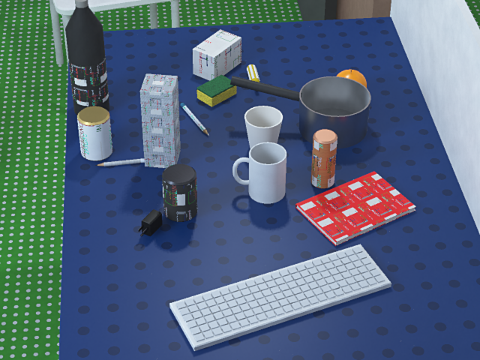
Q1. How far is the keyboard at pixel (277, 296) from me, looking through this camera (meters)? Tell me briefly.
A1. 2.23 m.

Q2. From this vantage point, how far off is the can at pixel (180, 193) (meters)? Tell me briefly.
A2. Maybe 2.37 m.

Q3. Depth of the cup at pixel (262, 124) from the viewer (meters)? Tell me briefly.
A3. 2.65 m from the camera.

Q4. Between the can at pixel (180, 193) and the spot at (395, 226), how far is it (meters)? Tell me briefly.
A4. Best guess: 0.47 m.

